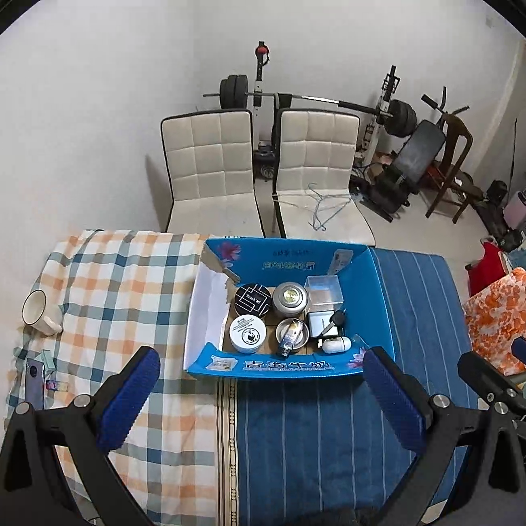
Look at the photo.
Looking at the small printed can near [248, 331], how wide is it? 0.069 m
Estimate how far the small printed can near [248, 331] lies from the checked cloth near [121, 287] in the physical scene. 0.334 m
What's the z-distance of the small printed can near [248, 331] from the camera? 0.456 m
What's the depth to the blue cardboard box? 0.513 m
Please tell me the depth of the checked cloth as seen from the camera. 0.538 m
